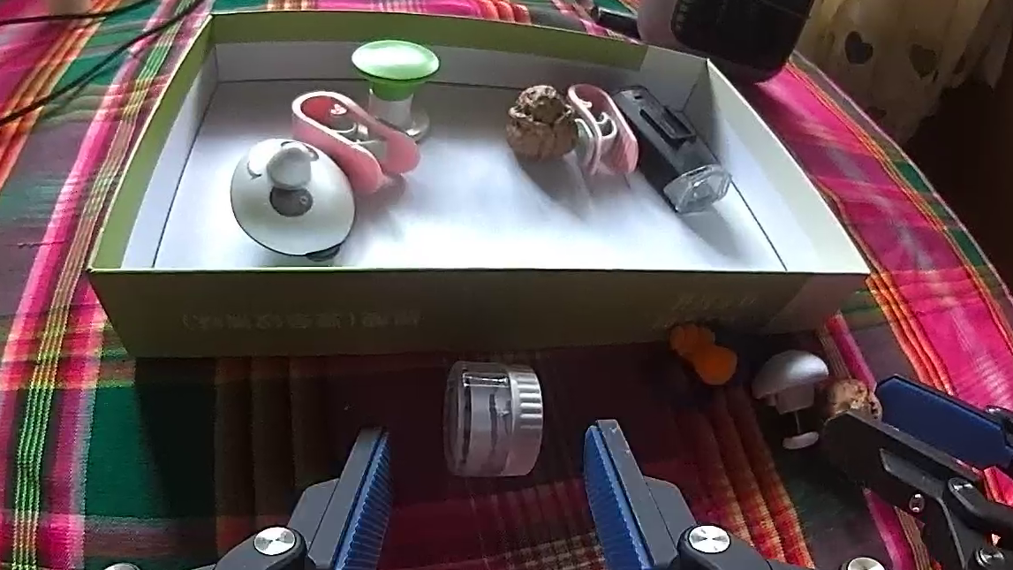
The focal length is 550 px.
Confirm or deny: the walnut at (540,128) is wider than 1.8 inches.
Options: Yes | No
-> No
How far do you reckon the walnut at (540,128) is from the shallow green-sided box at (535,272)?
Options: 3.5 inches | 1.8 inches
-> 3.5 inches
